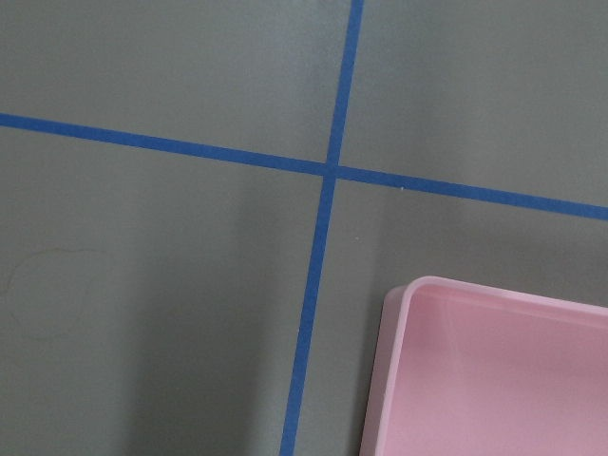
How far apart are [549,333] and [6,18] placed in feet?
1.621

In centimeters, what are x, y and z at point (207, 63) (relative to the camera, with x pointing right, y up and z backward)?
(-7.8, 13.0, -35.0)

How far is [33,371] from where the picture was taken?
0.331 metres

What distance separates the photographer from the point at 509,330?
329 mm

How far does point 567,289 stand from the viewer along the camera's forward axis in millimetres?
333

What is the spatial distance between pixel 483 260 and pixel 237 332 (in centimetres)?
19.4

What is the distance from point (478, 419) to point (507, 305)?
87 millimetres

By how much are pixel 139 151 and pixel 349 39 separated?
0.188 m

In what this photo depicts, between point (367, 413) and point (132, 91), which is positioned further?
point (132, 91)

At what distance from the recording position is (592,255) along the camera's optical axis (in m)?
0.336

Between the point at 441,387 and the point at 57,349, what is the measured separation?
0.951ft

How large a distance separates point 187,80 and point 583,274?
34.2cm

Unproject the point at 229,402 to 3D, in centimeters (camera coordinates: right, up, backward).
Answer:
(-5.7, -13.1, -32.8)

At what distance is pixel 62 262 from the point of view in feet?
1.107

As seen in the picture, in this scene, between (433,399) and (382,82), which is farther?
(382,82)

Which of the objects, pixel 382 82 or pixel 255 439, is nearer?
pixel 255 439

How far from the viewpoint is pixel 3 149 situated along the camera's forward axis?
345 mm

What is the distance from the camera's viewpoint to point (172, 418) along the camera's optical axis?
1.074ft

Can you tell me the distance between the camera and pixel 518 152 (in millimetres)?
343

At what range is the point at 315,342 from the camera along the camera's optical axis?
332 mm

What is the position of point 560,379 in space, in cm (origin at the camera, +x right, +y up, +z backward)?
(19.0, -11.4, -32.5)
